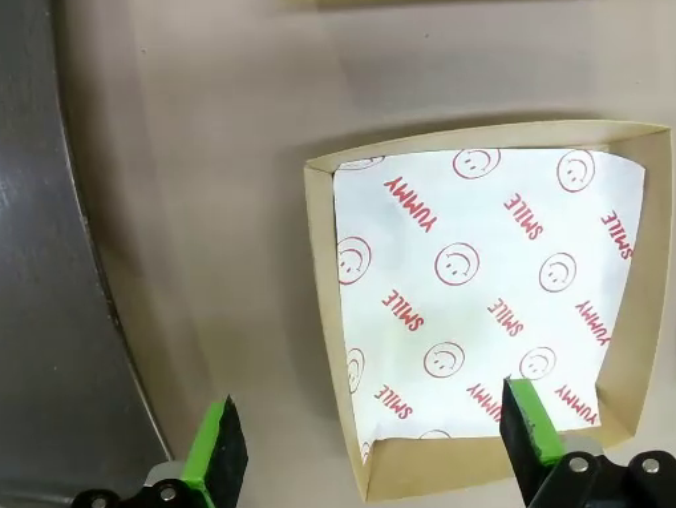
Q: What's the distance from my viewpoint to the surface at <36, 146>?
[A] 30.6 cm
[B] 9.1 cm
[C] 16.7 cm
[D] 5.0 cm
A: [C]
Q: Pick the farther one: the surface at <280, 452> or the large dark tray near <3, 230>.
[A] the large dark tray near <3, 230>
[B] the surface at <280, 452>
A: [B]
Q: Am I right that the surface at <674, 435> is closer to the camera than the surface at <150, 301>, or not?
[A] Yes
[B] No
A: [B]
Q: How far away does the empty box near <486, 297> sit from the point where this was shot?
[A] 35.9 cm
[B] 19.4 cm
A: [B]
